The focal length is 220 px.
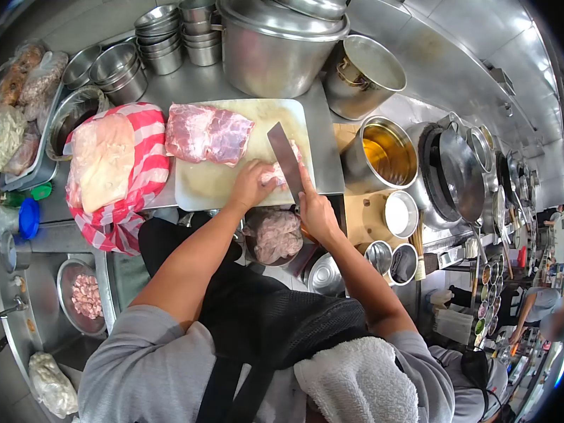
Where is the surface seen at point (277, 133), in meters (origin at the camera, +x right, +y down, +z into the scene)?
(-0.009, -0.192, 0.508)

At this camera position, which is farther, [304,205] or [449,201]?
[449,201]

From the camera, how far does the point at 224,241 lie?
0.43 m

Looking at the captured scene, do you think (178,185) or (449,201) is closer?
(178,185)

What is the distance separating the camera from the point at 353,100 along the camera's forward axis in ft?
2.23

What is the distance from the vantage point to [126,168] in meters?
0.46

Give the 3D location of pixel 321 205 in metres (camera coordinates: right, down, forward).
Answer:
(0.084, -0.012, 0.456)

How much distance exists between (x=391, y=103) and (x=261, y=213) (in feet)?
2.91

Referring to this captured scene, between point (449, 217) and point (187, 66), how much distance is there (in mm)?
1338

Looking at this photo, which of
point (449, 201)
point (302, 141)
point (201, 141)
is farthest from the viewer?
point (449, 201)

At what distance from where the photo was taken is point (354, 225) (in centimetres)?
73.9

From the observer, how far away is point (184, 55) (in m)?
0.60

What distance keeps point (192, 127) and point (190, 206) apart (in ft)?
0.72

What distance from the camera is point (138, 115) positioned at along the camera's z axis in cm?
42.8

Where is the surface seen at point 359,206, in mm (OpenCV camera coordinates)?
(284, -18, 760)

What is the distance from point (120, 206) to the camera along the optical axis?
46.9 cm

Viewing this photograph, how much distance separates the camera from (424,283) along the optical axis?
144.5 centimetres

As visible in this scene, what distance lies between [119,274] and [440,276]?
7.377 feet

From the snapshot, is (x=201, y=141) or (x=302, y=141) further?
(x=302, y=141)

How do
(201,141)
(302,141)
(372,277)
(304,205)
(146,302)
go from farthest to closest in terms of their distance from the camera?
(302,141) → (201,141) → (304,205) → (372,277) → (146,302)

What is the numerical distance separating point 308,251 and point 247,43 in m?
1.03

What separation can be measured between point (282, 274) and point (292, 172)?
3.416ft

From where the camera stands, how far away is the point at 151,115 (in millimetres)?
489
